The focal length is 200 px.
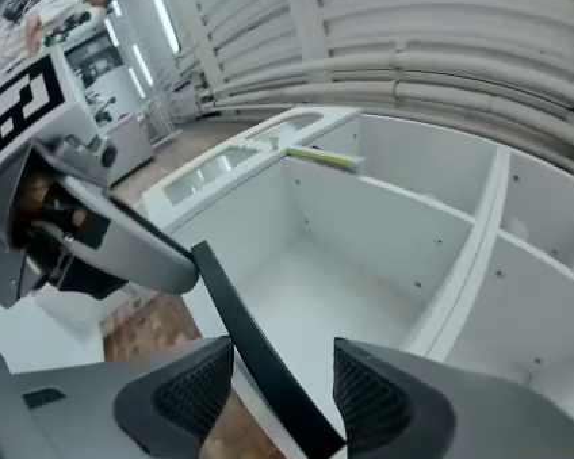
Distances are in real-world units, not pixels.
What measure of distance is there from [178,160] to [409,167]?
195.7 cm

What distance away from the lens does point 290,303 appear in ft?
1.532

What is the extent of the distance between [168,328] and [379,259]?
0.648m

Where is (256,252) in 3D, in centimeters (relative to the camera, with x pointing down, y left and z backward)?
(6.0, 8.0, -52.8)

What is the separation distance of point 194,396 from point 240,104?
257.8cm

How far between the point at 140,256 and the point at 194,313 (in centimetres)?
15.4

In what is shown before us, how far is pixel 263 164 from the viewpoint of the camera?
43.1 centimetres

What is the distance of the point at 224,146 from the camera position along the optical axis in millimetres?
600

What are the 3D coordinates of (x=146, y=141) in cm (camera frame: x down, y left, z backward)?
(-105.1, 164.7, -203.1)

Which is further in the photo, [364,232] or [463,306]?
[364,232]

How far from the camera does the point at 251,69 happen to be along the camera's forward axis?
7.011 ft

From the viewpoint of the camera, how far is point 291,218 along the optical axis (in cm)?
56.1

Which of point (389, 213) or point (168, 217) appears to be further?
point (168, 217)

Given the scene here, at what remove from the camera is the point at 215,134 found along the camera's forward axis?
6.887 ft

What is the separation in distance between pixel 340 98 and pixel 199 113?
2.858 m

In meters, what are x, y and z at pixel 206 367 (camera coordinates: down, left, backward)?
(0.061, 0.035, -0.076)

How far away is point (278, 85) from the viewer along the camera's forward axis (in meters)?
1.656

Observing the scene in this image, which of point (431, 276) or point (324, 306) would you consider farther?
point (324, 306)

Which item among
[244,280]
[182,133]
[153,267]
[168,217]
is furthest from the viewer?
[182,133]

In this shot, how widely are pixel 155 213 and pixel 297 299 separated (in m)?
0.381

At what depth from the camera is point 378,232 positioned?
0.371 m

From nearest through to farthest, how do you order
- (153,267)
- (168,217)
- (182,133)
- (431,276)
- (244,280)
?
(153,267) < (431,276) < (168,217) < (244,280) < (182,133)

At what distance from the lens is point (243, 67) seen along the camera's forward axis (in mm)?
2195
